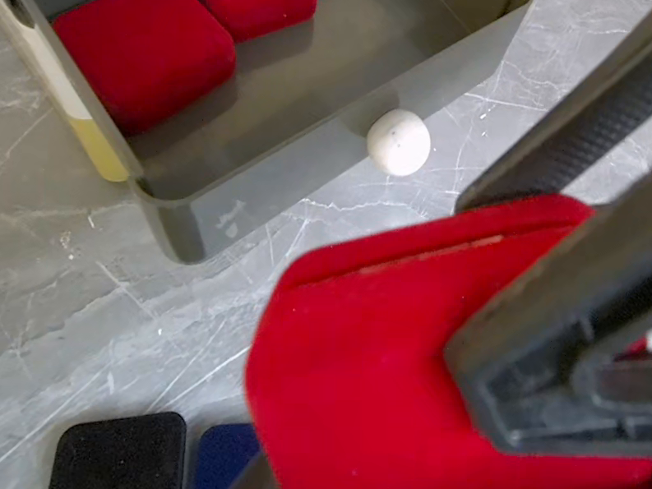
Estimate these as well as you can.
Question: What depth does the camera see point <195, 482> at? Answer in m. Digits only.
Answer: 0.340

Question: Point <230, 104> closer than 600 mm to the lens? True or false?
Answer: True.

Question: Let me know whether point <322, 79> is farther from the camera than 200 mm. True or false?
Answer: True.

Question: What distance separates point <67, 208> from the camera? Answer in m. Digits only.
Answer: 0.415

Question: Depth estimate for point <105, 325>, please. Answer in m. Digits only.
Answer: 0.389

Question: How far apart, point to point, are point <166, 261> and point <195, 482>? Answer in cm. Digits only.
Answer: 12.9

